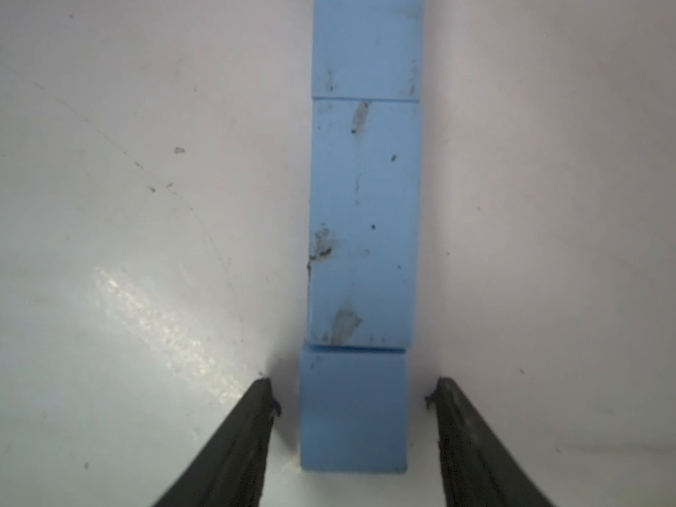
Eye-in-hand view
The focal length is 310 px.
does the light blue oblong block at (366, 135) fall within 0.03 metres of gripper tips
No
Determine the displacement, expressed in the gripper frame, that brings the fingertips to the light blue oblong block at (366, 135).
Right 0.003 metres, up 0.070 metres and forward 0.021 metres
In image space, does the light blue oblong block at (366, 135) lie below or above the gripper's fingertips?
Above
